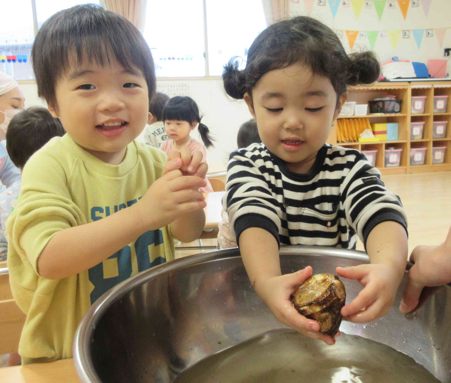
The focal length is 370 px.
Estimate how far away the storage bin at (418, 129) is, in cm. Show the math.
Edge pixels: (417, 121), (417, 139)
True size ~ 20.5 cm
Size in the image = 139 - 121 = 18 px
Depth = focal length * true size / size in the image = 370 * 20.5 / 18 = 421.4 cm
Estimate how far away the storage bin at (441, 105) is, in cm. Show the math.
Edge pixels: (440, 95), (440, 112)
True size ~ 20.0 cm
Size in the image = 112 - 95 = 17 px
Depth = focal length * true size / size in the image = 370 * 20.0 / 17 = 435.3 cm
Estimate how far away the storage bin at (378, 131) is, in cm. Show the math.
Edge pixels: (379, 123), (379, 140)
True size ~ 20.0 cm
Size in the image = 140 - 123 = 17 px
Depth = focal length * true size / size in the image = 370 * 20.0 / 17 = 435.3 cm
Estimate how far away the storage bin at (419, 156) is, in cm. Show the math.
Edge pixels: (418, 147), (418, 165)
True size ~ 20.5 cm
Size in the image = 165 - 147 = 18 px
Depth = focal length * true size / size in the image = 370 * 20.5 / 18 = 421.4 cm
